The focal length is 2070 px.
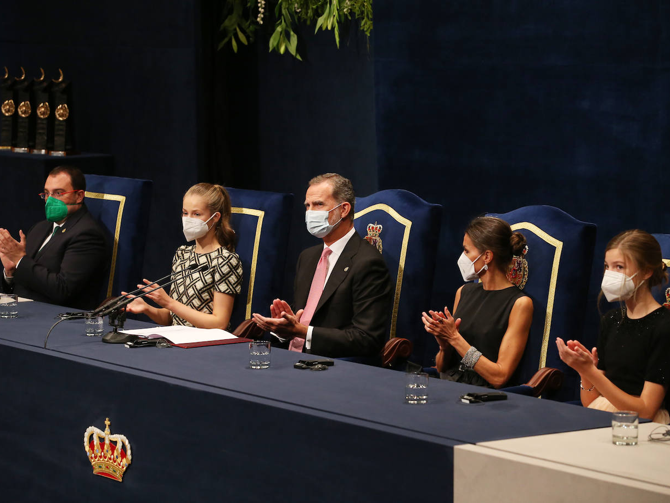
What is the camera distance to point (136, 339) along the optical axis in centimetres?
604

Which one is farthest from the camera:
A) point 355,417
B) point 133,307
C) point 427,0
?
point 427,0

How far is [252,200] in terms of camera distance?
7.87m

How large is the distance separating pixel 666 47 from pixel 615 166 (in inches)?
21.6

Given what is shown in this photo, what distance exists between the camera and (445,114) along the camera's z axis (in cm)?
827

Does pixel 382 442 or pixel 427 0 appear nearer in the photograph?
pixel 382 442

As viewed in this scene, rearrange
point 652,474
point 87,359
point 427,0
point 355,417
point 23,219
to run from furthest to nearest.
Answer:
point 23,219 → point 427,0 → point 87,359 → point 355,417 → point 652,474

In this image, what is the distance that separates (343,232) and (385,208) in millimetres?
334

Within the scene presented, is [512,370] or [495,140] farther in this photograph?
[495,140]

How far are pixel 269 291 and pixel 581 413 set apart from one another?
10.8 feet

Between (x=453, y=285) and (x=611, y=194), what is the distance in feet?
3.89

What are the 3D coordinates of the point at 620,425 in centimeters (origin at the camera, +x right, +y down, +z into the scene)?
(56, 34, 408)

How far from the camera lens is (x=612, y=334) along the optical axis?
5630mm

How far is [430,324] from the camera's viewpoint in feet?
19.8

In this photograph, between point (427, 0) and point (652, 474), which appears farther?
point (427, 0)

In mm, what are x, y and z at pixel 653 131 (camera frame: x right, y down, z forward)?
(1079, -406, 7006)

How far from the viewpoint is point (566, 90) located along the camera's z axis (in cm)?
750

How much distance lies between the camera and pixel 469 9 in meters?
8.07

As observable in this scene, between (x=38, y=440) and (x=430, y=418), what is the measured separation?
1682 millimetres

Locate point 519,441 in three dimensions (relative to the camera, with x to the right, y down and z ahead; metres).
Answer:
(0.37, 0.38, 4.11)

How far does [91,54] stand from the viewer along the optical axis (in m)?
12.2

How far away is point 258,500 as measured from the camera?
4.68 meters

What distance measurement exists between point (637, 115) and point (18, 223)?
4.91m
